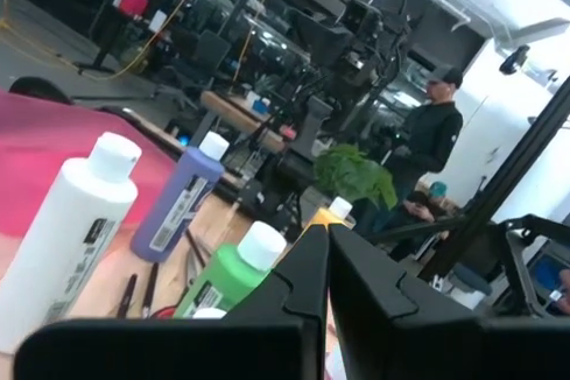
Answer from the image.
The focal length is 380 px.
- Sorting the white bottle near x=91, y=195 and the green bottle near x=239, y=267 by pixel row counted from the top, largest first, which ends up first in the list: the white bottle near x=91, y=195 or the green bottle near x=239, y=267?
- The green bottle
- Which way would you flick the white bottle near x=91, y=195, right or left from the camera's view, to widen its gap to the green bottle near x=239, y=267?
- Left
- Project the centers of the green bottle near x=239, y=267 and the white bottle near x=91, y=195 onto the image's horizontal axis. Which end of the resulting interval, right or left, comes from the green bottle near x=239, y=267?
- Right
